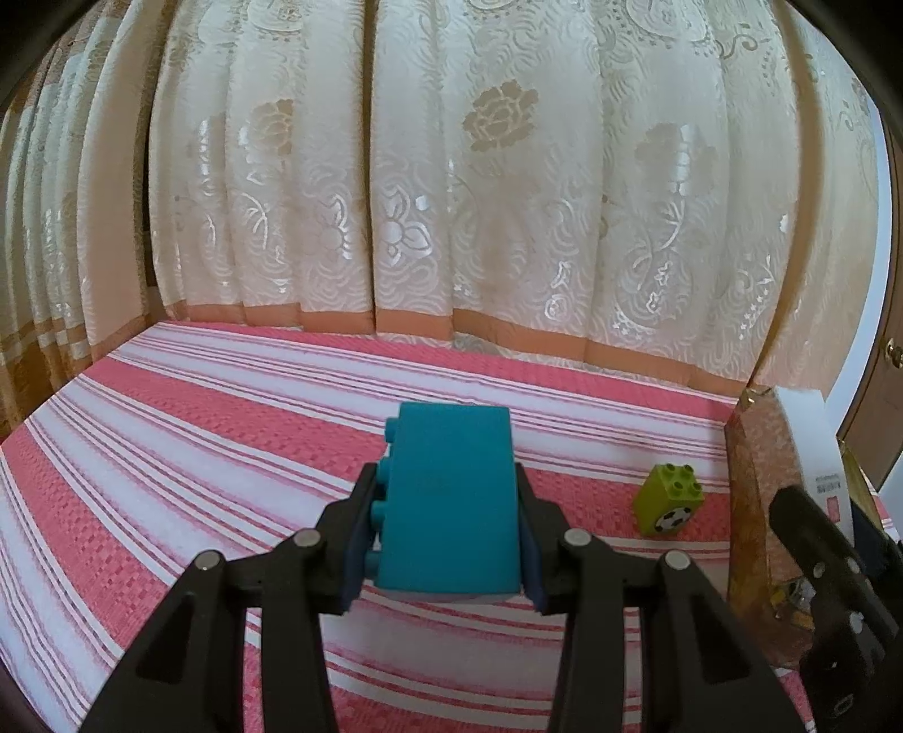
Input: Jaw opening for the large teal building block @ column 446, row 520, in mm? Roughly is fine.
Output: 38 mm
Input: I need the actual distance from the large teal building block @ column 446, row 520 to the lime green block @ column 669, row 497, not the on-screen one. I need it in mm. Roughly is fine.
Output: 155 mm
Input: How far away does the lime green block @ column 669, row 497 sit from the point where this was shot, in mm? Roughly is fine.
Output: 164 mm
